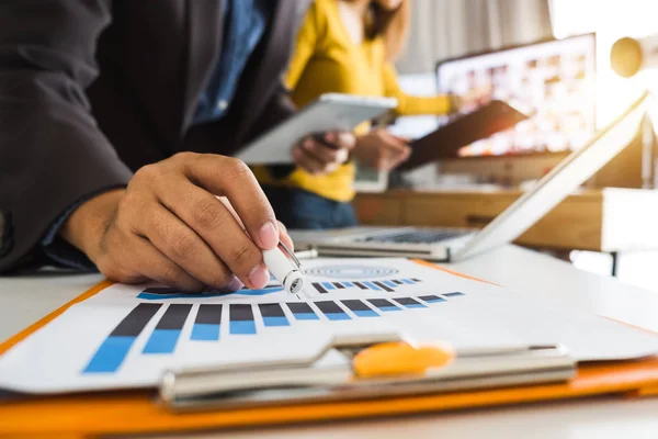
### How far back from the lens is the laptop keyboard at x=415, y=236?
Close to 75.7cm.

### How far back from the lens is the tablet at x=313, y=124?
Close to 82.4cm.

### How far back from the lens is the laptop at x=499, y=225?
Close to 63.8cm.

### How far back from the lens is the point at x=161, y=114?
Close to 83.9cm.

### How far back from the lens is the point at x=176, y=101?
Close to 82.6cm.

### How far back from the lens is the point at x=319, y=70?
Close to 119.7cm.

